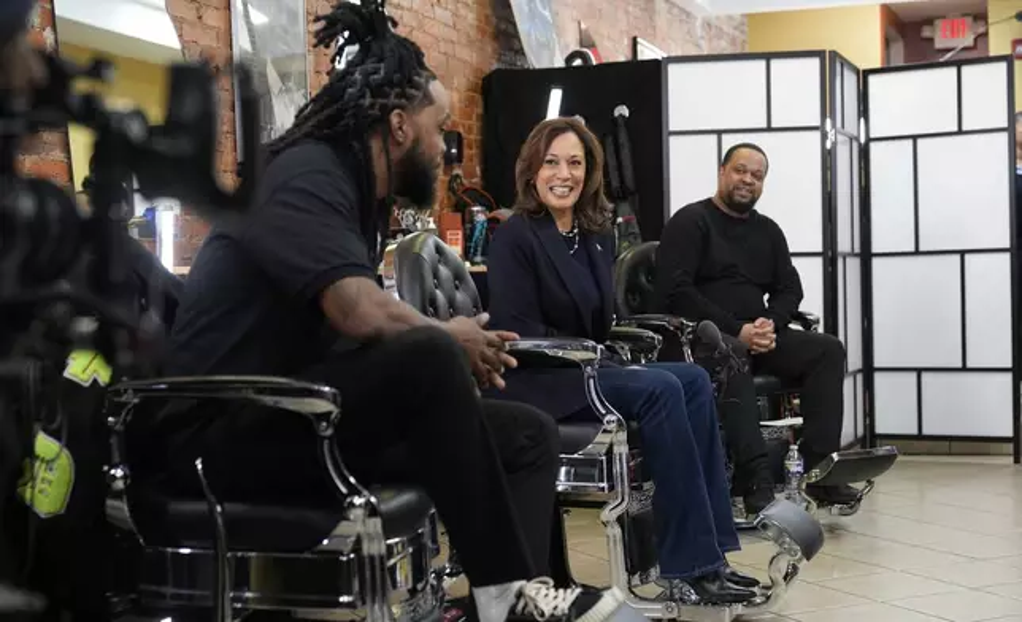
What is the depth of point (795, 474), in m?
3.957
